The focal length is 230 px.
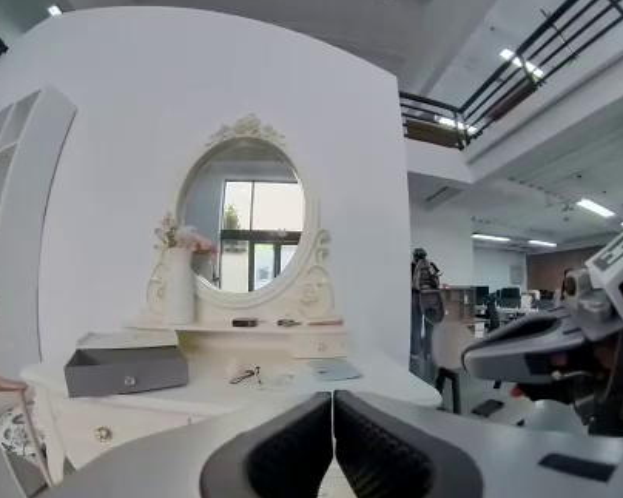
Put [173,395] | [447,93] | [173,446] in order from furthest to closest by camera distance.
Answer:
[447,93] > [173,395] > [173,446]

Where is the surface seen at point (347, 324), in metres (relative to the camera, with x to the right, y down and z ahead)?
(0.125, 0.262, 0.768)

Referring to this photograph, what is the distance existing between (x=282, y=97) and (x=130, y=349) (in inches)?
39.13

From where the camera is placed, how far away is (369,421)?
6.9 cm

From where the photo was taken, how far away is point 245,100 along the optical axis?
2.849 feet

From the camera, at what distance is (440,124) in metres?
3.00

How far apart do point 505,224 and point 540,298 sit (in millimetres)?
1996

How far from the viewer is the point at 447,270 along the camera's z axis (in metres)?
3.67

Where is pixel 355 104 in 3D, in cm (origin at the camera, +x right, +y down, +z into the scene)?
(18.0, -64.1, 94.6)

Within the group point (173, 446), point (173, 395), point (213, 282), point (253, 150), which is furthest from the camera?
point (253, 150)

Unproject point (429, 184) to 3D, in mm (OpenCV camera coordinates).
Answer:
(1604, -936, 2973)

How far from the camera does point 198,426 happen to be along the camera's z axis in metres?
0.07

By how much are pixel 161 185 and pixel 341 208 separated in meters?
0.68

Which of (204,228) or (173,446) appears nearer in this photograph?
(173,446)

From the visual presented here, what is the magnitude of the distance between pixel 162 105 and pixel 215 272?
2.548 ft

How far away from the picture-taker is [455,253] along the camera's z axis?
3.73m

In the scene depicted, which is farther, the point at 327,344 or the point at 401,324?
the point at 401,324

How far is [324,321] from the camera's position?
714 mm

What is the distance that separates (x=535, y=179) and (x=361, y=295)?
3741mm

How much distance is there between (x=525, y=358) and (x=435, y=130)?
12.346 feet

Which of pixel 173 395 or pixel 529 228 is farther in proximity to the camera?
pixel 529 228

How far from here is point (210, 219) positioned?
82.4 cm

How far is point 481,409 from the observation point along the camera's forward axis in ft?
2.27
